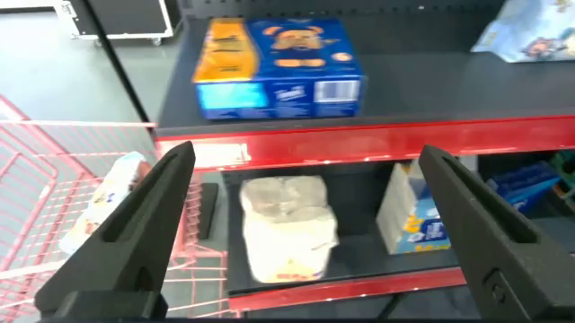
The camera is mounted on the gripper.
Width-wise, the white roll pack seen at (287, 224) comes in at 16 centimeters.
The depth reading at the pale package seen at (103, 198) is 53 centimeters.
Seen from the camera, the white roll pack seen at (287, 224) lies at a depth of 50 centimeters.
